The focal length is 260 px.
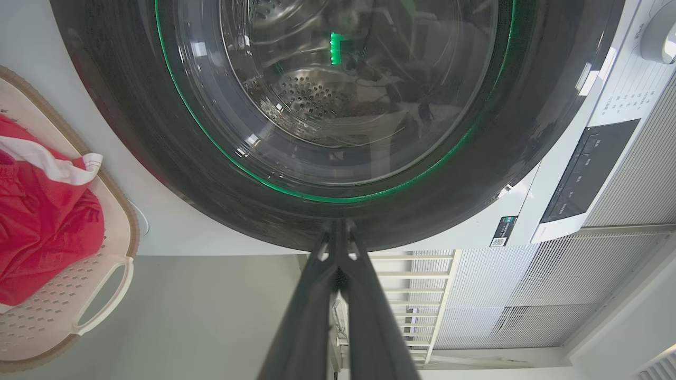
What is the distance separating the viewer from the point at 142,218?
15.02 inches

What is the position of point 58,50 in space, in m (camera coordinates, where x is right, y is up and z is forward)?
(-0.296, 0.142, 0.250)

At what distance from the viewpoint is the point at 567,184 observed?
0.339 metres

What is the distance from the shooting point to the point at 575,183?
1.117 ft

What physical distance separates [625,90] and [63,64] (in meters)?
0.618

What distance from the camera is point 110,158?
323 mm

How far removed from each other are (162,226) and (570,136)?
564 mm

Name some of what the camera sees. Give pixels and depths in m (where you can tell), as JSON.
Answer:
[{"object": "control panel", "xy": [585, 173], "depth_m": 0.332}, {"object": "steel drum", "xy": [312, 97]}, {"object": "dial", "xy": [659, 31]}]

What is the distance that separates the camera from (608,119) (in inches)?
11.33

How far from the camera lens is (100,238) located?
345 mm

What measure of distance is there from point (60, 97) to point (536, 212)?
0.625m

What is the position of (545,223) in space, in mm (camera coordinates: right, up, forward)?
(307, -58, 377)

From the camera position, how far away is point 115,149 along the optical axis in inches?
12.42

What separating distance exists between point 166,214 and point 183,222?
27 millimetres

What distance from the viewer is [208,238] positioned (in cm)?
40.4
